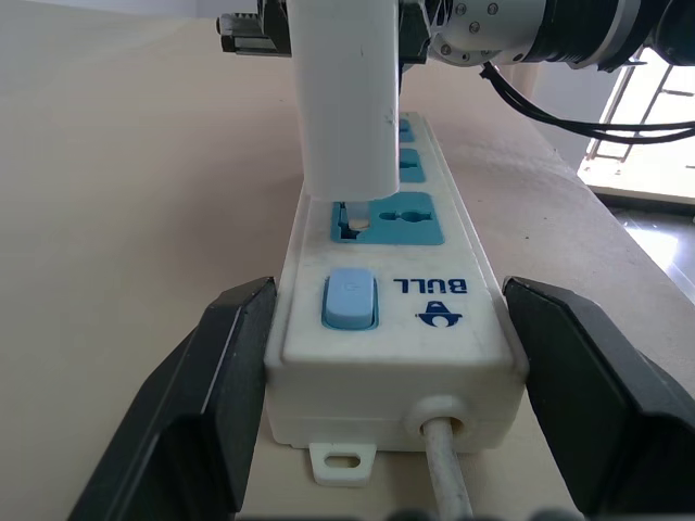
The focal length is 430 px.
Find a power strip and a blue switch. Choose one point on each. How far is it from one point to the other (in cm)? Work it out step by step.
Power strip: pixel (438, 353), depth ≈ 8.6 cm
Blue switch: pixel (351, 288), depth ≈ 9.8 cm
Gap in the image plane ≈ 2.1 cm
Depth gap = 9.8 - 8.6 = 1.2 cm
Distance = √(gap in the image plane² + depth gap²) = √(2.1² + 1.2²) = 2.4 cm
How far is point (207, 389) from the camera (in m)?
0.06
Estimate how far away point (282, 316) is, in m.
0.10
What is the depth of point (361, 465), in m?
0.10
